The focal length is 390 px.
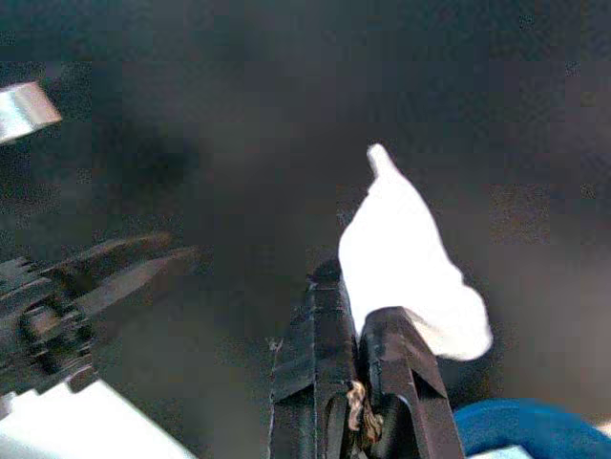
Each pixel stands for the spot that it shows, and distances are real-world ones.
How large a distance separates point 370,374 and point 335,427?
0.011m

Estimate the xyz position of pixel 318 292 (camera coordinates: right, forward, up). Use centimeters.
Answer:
(0.3, 8.7, -1.5)

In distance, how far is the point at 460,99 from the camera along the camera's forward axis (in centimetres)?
28.4

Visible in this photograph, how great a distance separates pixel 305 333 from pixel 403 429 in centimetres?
2.4

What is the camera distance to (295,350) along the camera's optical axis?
7.4 centimetres

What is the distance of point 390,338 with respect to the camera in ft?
0.240

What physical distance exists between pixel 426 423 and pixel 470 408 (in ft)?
1.629

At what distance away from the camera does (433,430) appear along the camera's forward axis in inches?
2.47

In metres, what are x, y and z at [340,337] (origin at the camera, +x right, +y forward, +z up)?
(0.006, 0.074, -0.022)

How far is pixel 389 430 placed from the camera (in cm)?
6.3

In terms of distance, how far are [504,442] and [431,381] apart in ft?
1.892

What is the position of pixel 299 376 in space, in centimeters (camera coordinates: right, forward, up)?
(-0.1, 6.8, -2.7)

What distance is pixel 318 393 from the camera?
0.063 metres

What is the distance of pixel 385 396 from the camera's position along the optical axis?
0.063 m

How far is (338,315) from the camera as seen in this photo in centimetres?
8.0

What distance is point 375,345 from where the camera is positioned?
0.072 metres
